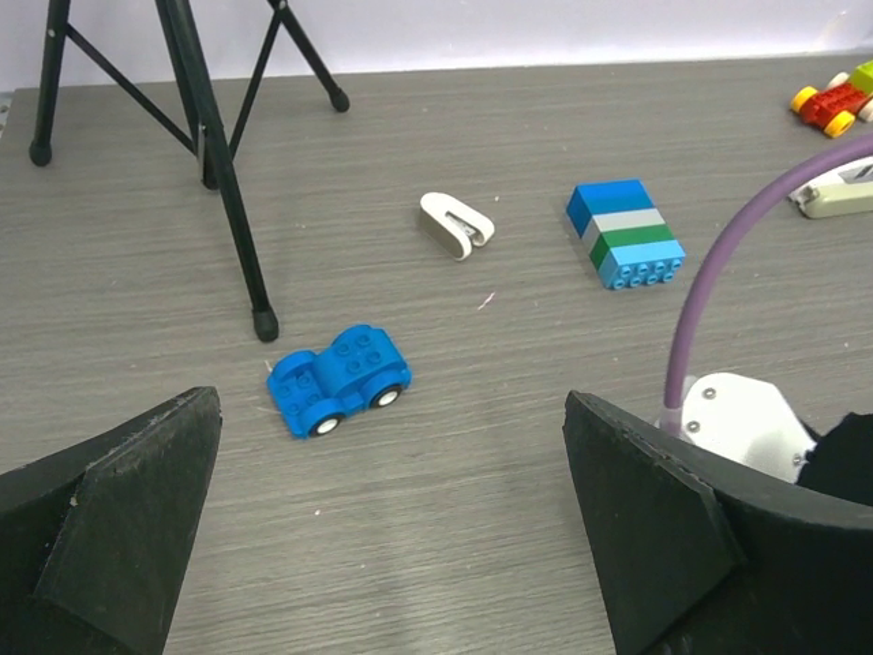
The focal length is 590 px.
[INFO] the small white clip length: 0.067 m
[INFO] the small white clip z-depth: 0.510 m
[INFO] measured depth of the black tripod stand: 0.388 m
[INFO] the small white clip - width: 0.039 m
